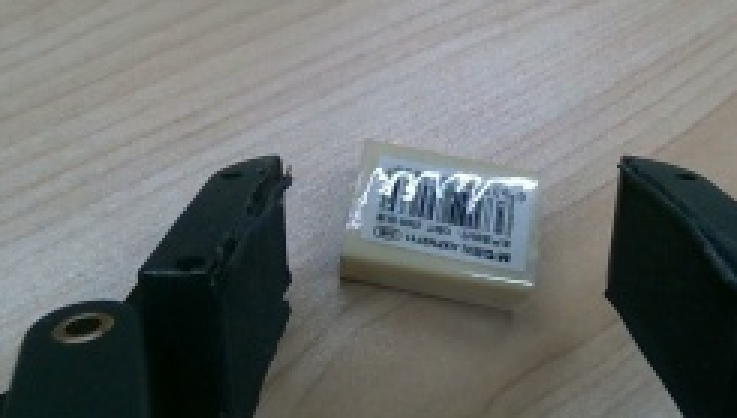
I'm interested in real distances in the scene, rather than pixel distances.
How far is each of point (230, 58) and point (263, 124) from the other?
18mm

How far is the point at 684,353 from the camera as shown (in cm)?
7.8

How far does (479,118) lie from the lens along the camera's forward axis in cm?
13.4

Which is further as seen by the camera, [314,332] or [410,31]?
[410,31]

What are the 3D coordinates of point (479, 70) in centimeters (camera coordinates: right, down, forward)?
(2.4, -3.0, 13.9)

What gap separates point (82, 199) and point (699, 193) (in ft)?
0.333

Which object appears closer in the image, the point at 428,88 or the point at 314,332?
the point at 314,332

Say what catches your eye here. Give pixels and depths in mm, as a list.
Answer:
- eraser (440, 221): 110 mm

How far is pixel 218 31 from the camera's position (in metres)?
0.139

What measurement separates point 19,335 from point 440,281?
2.73 inches

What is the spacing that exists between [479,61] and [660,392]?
74 mm

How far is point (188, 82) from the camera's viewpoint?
5.21 inches

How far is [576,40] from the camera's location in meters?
0.145

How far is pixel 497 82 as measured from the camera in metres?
0.138

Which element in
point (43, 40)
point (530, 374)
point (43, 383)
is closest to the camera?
point (43, 383)

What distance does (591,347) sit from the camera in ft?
0.377

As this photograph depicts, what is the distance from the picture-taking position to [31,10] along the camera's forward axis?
0.137m

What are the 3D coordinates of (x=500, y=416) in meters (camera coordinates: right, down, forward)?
(0.022, 0.034, 0.109)
